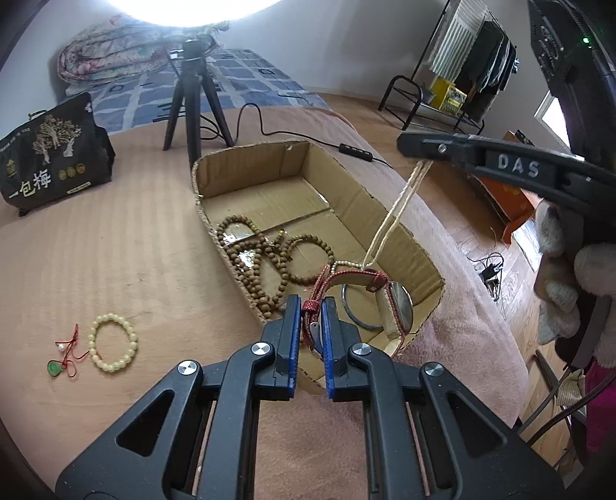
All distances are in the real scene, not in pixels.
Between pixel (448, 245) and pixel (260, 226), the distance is 12.1 in.
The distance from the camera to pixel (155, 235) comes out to 9.1 in.
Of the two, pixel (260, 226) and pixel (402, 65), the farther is pixel (402, 65).
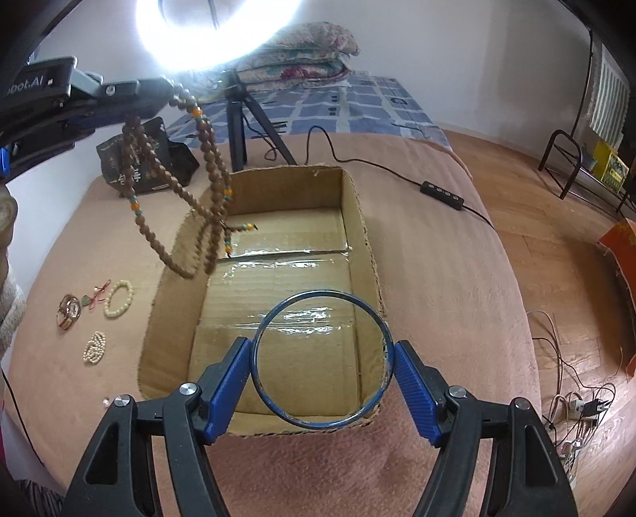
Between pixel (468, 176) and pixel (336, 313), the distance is 15.8 in.
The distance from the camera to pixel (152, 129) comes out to 11.3 in.
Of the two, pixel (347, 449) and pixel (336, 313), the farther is pixel (336, 313).
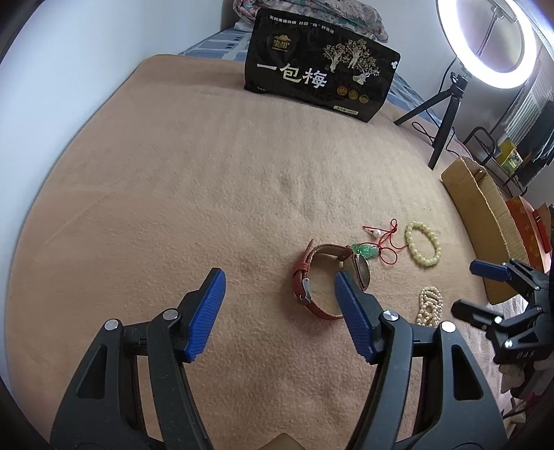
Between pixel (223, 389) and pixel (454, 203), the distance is 16.2 in.
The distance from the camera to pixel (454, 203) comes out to 10.9 in.
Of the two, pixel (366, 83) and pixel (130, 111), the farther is pixel (366, 83).
